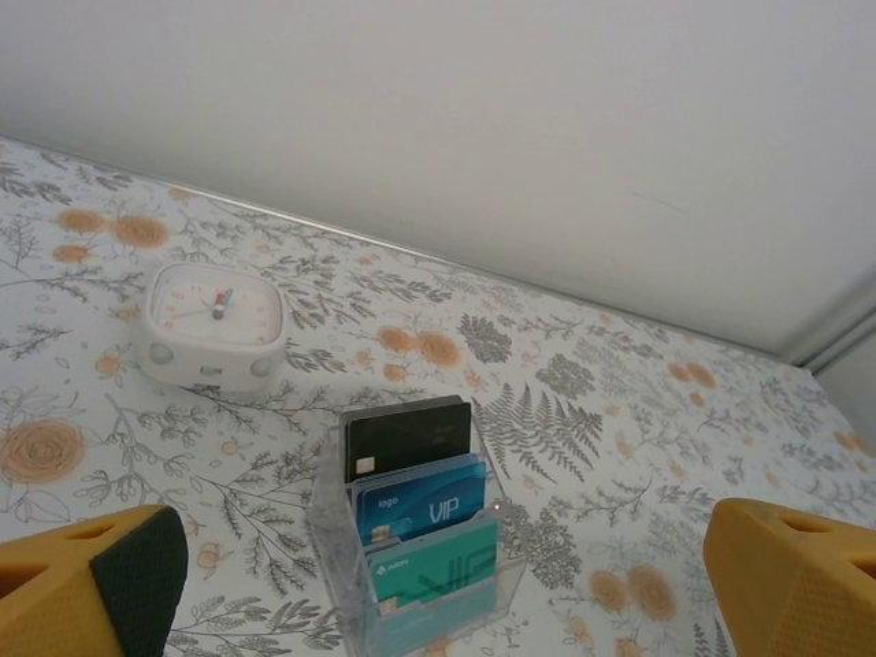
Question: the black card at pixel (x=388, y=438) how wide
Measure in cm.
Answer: Around 3.8 centimetres across.

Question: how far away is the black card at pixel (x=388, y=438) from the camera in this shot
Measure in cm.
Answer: Roughly 31.3 centimetres from the viewpoint.

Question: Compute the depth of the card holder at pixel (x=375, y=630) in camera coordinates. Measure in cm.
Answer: Somewhere near 27.0 centimetres.

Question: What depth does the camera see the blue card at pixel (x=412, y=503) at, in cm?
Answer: It's roughly 30.5 centimetres from the lens.

